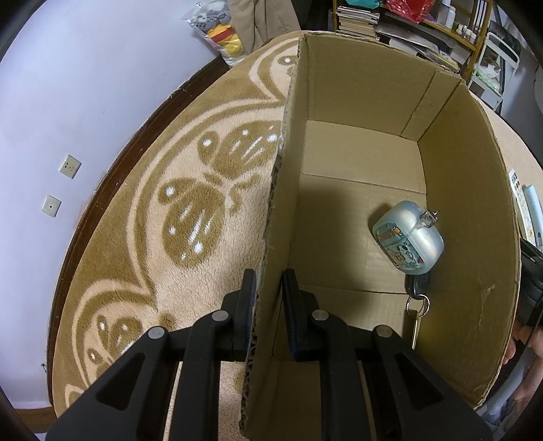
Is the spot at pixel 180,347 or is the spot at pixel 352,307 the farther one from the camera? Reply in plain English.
Of the spot at pixel 180,347 and the spot at pixel 352,307, the camera is farther from the spot at pixel 352,307.
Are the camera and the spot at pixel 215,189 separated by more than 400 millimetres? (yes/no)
No
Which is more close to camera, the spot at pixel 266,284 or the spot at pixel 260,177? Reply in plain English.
Of the two, the spot at pixel 266,284 and the spot at pixel 260,177, the one nearest the camera is the spot at pixel 266,284.
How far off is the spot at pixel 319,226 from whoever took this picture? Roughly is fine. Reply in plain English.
The spot at pixel 319,226 lies at roughly 175 millimetres from the camera.
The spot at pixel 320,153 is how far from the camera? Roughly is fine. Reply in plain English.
The photo places the spot at pixel 320,153 at a depth of 193 millimetres.
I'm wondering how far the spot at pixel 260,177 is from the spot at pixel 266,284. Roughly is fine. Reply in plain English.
The spot at pixel 266,284 and the spot at pixel 260,177 are 147 millimetres apart.
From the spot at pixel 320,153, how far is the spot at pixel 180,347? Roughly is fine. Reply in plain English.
The spot at pixel 180,347 lies at a distance from the spot at pixel 320,153 of about 191 millimetres.
